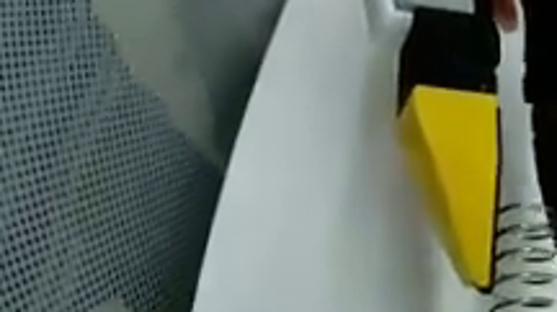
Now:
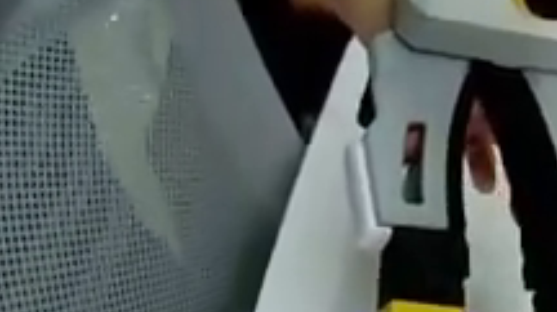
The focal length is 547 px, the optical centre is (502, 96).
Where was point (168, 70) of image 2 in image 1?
out of view
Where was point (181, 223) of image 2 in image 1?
[170, 62]
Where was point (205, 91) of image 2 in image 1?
out of view
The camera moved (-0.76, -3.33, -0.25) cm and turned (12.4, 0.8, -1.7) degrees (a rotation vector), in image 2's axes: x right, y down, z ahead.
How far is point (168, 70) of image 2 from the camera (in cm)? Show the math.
Same point in image 1: out of view, so can't triangulate
Depth ≈ 23.2 cm
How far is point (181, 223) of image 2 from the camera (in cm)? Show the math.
Same point in image 1: (170, 62)
Lens distortion: too large to triangulate
Depth ≈ 22.7 cm
